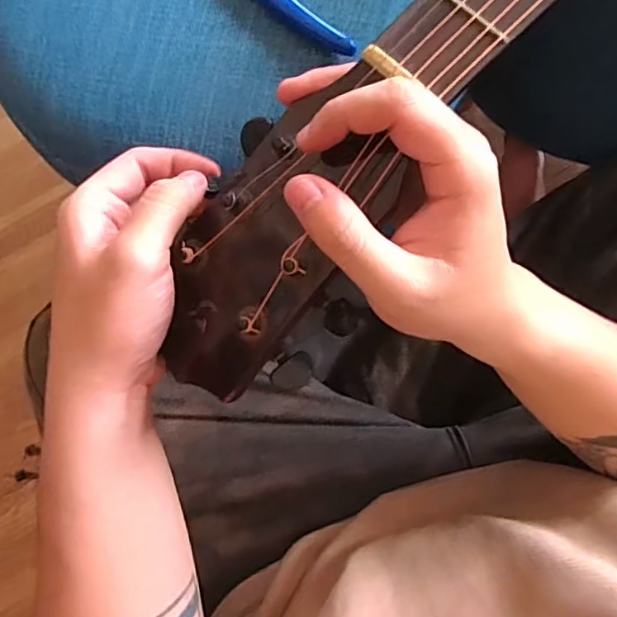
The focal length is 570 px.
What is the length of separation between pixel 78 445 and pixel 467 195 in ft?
0.67

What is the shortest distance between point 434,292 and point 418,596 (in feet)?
0.64

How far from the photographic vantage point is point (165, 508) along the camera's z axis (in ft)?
1.05

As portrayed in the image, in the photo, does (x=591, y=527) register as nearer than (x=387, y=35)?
No

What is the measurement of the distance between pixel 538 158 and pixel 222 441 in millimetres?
423

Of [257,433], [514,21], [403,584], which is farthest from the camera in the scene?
[257,433]

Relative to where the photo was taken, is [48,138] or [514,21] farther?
[48,138]

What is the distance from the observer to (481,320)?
25.8cm

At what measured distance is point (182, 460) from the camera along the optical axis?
18.01 inches

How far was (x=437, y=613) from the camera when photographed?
1.057 ft

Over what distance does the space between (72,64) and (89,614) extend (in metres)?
0.30

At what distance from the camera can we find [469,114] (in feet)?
2.00

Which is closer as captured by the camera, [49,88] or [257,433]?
[49,88]

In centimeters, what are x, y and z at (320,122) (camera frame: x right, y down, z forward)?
(0.5, -7.6, 22.4)

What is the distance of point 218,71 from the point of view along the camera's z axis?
305mm

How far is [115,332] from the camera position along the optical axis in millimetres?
248

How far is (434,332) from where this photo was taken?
0.26 meters

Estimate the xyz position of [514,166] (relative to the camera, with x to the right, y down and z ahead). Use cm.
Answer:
(22.0, -15.5, 60.1)

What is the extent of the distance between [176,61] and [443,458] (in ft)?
1.15

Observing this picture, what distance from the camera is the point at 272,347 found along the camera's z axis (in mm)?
273

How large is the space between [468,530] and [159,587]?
184 mm

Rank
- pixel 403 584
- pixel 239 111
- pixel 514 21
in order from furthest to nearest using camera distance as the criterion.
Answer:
pixel 403 584, pixel 239 111, pixel 514 21

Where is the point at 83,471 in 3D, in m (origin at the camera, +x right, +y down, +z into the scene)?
(-0.104, 0.073, 0.269)
